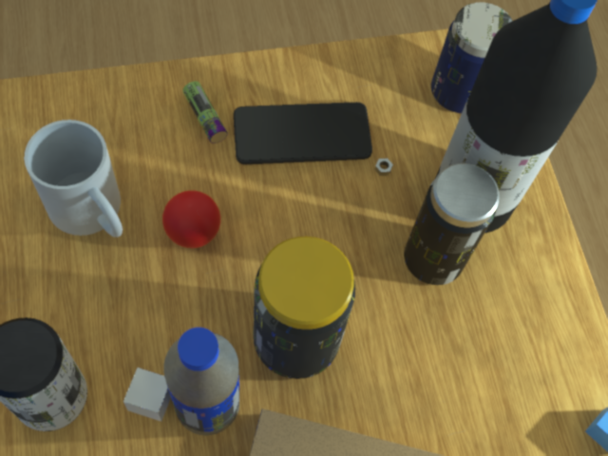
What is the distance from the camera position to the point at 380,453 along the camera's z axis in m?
0.739

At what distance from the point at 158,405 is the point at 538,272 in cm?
39.8

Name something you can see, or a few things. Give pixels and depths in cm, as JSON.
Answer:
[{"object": "battery", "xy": [204, 112], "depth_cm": 88.6}, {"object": "bottle", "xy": [525, 98], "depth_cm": 65.7}]

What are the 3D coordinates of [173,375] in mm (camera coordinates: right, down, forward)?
(-101, 114, 650)

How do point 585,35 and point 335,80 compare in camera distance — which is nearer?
point 585,35

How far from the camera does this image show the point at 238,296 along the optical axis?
0.819 meters

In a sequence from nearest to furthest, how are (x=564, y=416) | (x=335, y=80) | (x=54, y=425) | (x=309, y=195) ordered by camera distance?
(x=54, y=425) → (x=564, y=416) → (x=309, y=195) → (x=335, y=80)

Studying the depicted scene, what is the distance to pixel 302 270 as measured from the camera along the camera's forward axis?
2.209 feet

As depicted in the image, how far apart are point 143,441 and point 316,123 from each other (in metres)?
0.373

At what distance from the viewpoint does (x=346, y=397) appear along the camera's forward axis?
782 mm

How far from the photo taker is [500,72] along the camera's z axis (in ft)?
2.176

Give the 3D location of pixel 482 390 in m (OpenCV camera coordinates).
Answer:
(0.168, 0.154, 0.793)

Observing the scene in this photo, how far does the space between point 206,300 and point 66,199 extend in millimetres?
163

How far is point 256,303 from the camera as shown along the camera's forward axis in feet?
2.260

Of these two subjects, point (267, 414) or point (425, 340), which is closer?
point (267, 414)

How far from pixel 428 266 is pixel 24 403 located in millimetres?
380

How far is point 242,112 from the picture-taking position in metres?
0.903

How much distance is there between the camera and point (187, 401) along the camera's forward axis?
655 millimetres
